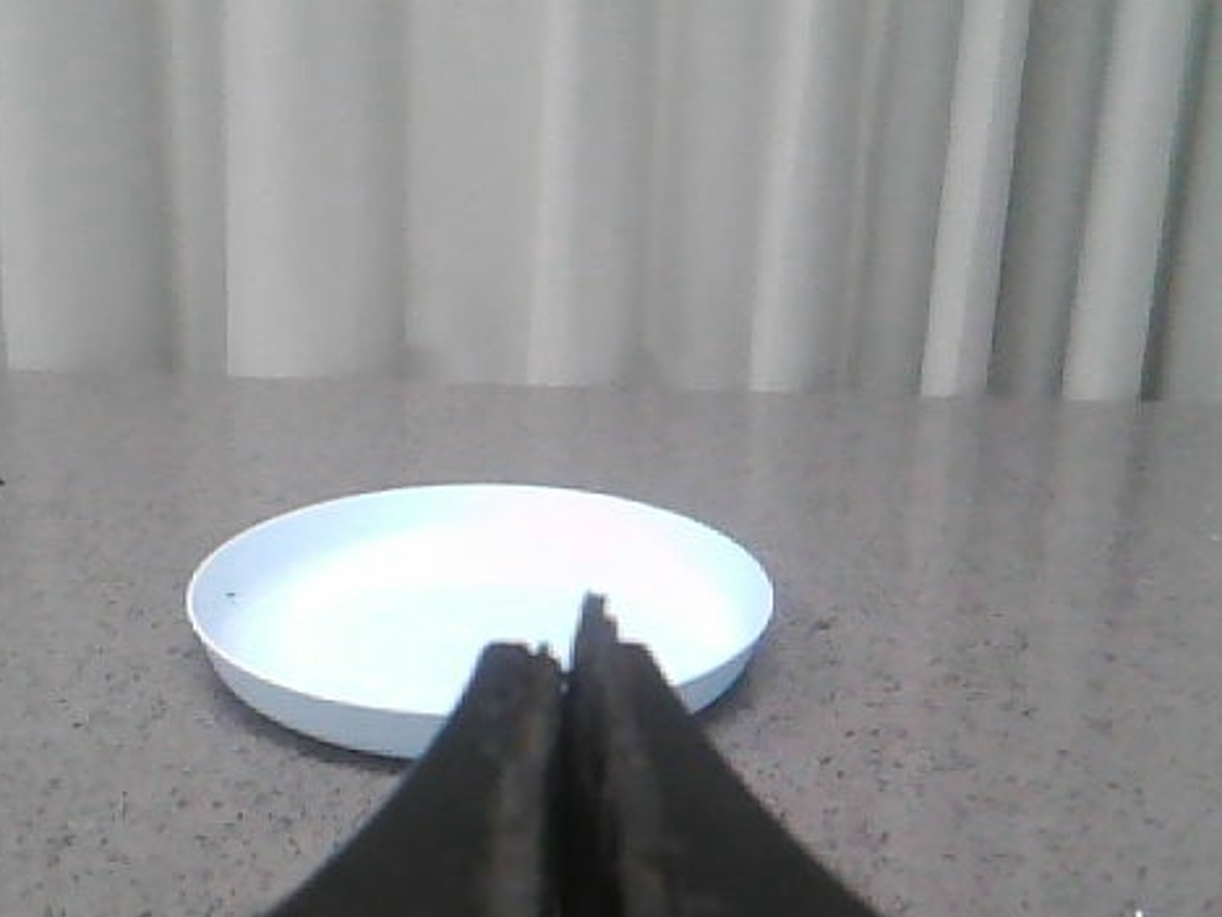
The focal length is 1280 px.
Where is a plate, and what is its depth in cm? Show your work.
Position in the image: (484, 596)
Opposite edges: (206, 656), (757, 563)
Apparent size = √((757 − 206)² + (656 − 563)²) = 559 px
True size ≈ 18.1 cm
Depth = focal length × true size ÷ apparent size = 1280 × 18.1 ÷ 559 = 41.4 cm
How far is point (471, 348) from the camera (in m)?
0.768
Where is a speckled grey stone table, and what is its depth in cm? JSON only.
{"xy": [1095, 735], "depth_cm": 36.4}
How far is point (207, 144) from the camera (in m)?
0.736
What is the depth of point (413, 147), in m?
0.739
